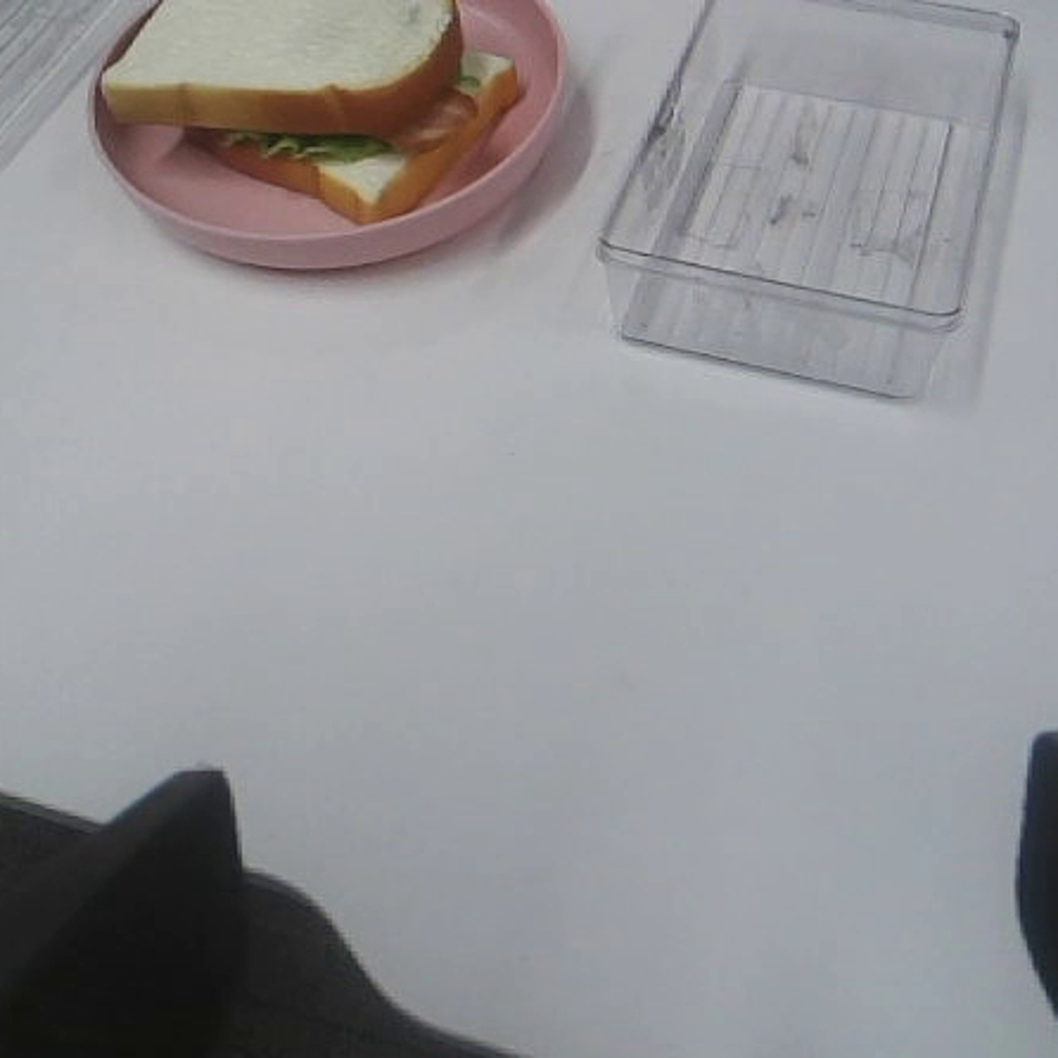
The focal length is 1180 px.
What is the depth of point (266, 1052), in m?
0.349
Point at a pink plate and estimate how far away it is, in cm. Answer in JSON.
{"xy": [212, 207], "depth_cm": 50.3}
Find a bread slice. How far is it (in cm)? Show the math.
Position in the image: (255, 65)
Edge pixels: (110, 68), (456, 68)
Apparent span = 456 - 110 = 346 px
Physical span ~ 13.9 cm
Distance from the camera = focal length * physical span / apparent span = 1180 * 13.9 / 346 = 47.4 cm
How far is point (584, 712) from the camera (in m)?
0.378
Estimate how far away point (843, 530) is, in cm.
41.7
